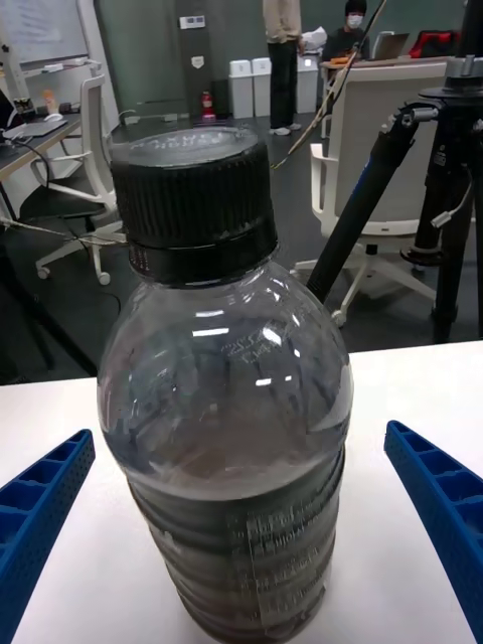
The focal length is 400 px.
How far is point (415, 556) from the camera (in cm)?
17.8
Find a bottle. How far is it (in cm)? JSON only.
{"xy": [226, 403], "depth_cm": 7.9}
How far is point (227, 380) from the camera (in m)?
0.079
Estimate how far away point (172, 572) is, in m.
0.131
